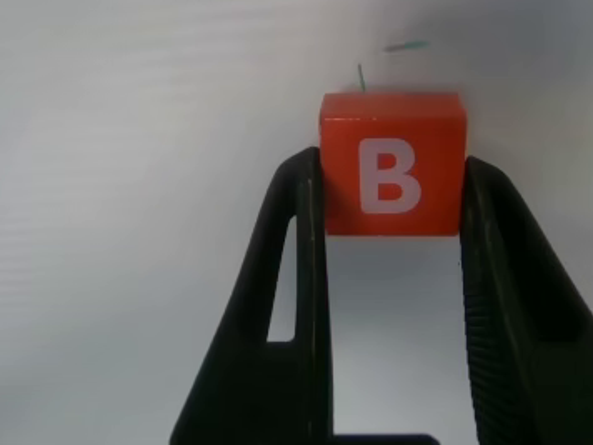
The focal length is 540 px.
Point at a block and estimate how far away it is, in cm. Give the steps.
Pixel: (393, 134)
Edge pixels: (322, 164), (463, 164)
Apparent span = 463 - 322 = 141 px
True span ~ 3.0 cm
Distance from the camera = focal length * true span / apparent span = 540 * 3.0 / 141 = 11.5 cm
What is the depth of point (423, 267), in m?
0.16
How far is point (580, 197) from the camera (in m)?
0.15
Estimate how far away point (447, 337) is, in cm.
17.4
